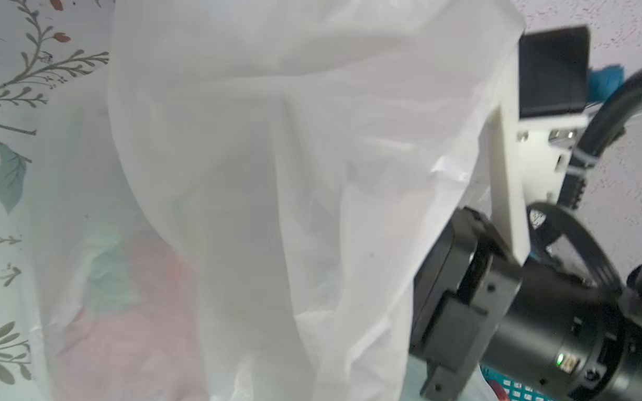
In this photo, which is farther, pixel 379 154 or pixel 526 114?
pixel 526 114

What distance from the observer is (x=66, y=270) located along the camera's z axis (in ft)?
0.730

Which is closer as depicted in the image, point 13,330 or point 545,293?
point 545,293

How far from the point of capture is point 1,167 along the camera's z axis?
0.237m

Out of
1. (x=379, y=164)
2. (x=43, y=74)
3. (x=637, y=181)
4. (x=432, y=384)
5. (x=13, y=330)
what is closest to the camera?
(x=379, y=164)

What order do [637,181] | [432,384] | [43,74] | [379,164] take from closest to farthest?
[379,164] → [432,384] → [43,74] → [637,181]

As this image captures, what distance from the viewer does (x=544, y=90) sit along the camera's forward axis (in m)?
0.126

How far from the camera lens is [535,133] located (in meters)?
0.131

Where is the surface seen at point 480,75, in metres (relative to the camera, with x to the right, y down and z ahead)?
(0.041, -0.030, 0.090)

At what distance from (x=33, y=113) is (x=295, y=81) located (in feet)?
0.770

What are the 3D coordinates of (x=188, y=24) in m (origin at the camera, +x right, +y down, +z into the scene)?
(-0.040, -0.050, 0.116)

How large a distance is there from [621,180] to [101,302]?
31.69 inches

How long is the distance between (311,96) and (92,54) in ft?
0.810

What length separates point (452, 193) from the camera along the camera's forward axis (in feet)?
0.256

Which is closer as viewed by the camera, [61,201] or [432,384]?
[432,384]

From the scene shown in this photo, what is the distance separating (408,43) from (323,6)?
25mm

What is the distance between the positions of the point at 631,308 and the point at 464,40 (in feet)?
0.392

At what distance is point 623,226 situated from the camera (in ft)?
1.958

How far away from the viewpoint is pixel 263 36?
0.353 feet

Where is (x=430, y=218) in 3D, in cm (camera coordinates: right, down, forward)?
(2.4, 0.4, 7.6)

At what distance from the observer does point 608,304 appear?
0.128 metres

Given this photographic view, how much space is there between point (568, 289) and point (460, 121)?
9.7 centimetres

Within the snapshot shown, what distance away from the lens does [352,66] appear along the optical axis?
9.6cm
